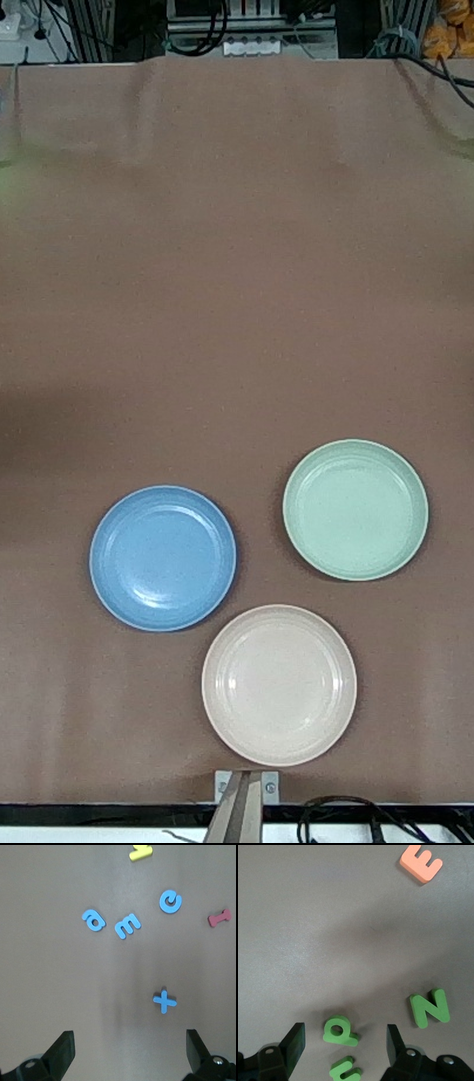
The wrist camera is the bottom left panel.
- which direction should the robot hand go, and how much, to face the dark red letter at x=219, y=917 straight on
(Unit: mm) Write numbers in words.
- right one hundred twenty-five millimetres / up one hundred thirteen millimetres
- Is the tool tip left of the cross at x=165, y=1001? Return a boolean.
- true
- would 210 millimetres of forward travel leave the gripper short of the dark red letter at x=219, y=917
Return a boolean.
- false
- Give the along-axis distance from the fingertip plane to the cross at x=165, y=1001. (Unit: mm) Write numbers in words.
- one hundred thirty-five millimetres
